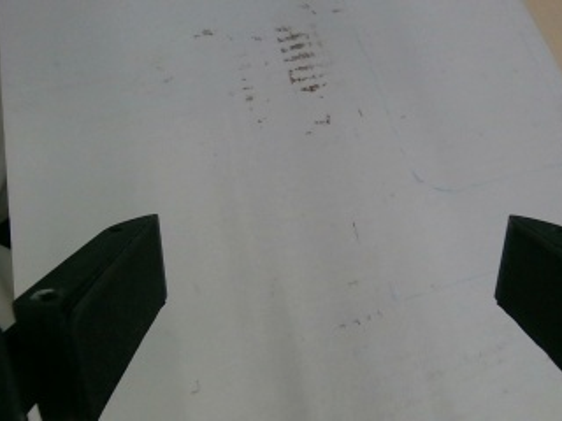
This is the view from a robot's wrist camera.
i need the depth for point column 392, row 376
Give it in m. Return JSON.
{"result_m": 0.262}
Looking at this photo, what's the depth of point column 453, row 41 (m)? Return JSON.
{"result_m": 0.369}
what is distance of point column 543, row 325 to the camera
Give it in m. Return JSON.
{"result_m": 0.080}
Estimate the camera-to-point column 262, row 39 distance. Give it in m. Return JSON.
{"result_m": 0.341}
